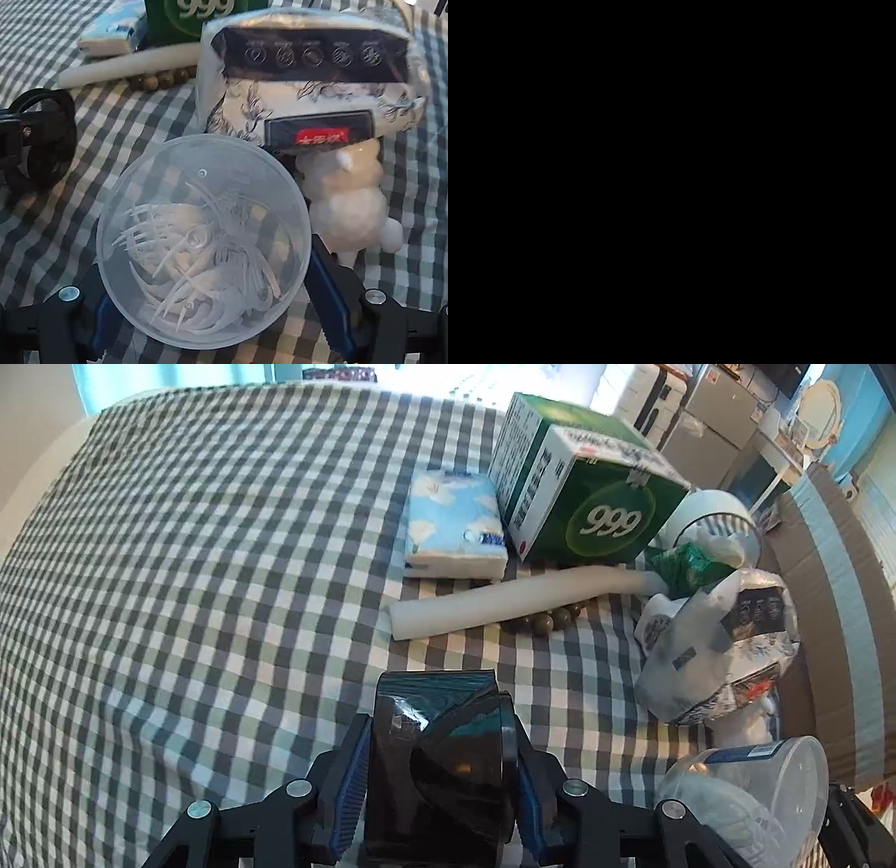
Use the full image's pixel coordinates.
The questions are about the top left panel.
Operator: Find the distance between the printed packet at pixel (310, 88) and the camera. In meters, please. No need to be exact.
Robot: approximately 0.13 m
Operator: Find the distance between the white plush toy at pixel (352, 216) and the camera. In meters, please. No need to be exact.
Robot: approximately 0.13 m
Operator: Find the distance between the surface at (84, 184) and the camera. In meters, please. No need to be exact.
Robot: approximately 0.18 m
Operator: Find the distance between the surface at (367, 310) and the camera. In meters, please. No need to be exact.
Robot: approximately 0.07 m
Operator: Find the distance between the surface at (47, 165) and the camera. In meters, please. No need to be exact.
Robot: approximately 0.17 m
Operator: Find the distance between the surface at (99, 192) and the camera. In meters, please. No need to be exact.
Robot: approximately 0.18 m
